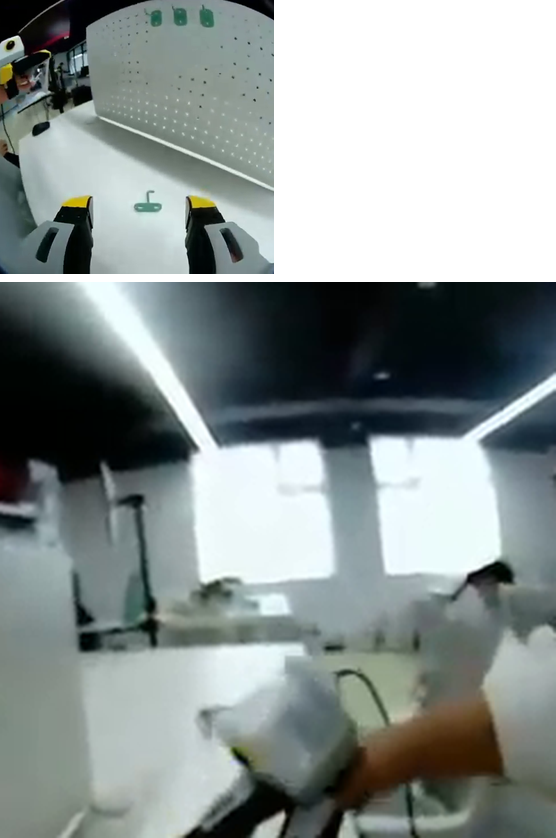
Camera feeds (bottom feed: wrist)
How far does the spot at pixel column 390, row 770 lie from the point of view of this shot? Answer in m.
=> 0.315 metres.
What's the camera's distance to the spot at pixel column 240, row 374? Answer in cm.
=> 420.6 centimetres.
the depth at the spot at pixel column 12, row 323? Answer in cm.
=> 260.7 centimetres.
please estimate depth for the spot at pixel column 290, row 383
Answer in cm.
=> 458.3 centimetres.
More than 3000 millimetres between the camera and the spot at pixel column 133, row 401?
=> Yes.
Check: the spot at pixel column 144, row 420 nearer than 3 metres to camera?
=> No.
